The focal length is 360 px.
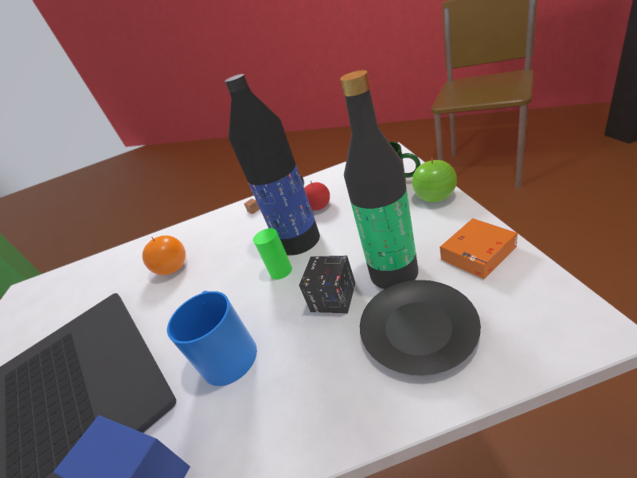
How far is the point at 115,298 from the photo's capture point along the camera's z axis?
2.289 feet

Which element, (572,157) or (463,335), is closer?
(463,335)

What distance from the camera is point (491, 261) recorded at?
0.499m

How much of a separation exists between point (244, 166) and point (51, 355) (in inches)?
18.45

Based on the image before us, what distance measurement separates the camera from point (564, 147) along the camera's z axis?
2015 mm

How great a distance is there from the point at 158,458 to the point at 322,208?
1.686ft

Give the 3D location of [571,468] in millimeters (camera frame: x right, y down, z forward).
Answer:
(645, 586, 909)

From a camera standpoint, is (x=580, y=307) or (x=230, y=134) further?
(x=230, y=134)

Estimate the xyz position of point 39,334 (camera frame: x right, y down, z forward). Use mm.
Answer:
(-542, 186, 693)

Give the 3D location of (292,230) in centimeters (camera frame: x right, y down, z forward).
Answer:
(-4.6, -1.5, 63.5)

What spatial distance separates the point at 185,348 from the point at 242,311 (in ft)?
0.512

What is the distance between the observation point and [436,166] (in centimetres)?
63.8

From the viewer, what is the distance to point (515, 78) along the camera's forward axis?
1795 mm

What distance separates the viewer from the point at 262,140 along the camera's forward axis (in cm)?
53.7

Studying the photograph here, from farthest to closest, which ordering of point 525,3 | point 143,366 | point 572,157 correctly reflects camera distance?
point 572,157 → point 525,3 → point 143,366

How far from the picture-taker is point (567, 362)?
0.388m

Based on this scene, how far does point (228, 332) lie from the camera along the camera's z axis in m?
0.452

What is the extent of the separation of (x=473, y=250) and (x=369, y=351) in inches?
8.40

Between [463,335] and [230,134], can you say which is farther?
[230,134]

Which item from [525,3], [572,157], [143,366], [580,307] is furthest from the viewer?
[572,157]

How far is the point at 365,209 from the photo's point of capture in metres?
0.456

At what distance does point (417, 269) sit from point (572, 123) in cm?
229.4

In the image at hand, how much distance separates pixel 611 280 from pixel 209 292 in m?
1.451
